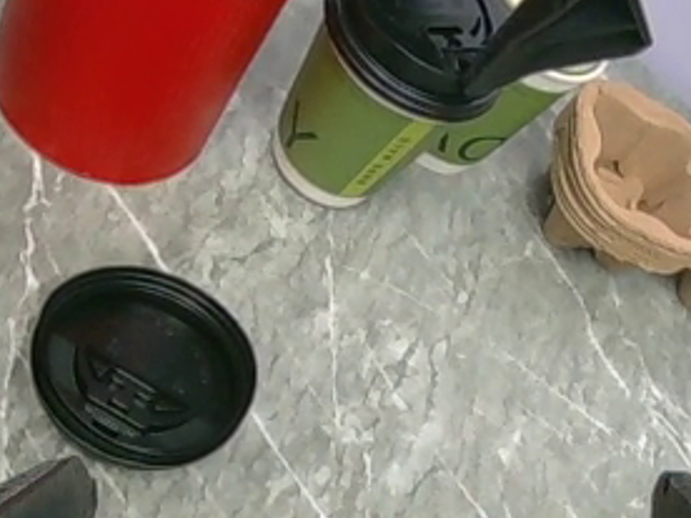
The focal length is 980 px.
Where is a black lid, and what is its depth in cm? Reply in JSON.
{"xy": [143, 366], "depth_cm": 41.2}
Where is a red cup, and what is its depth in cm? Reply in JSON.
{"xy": [138, 16], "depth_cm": 37.0}
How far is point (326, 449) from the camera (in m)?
0.459
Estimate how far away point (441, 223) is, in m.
0.555
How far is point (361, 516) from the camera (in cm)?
45.4
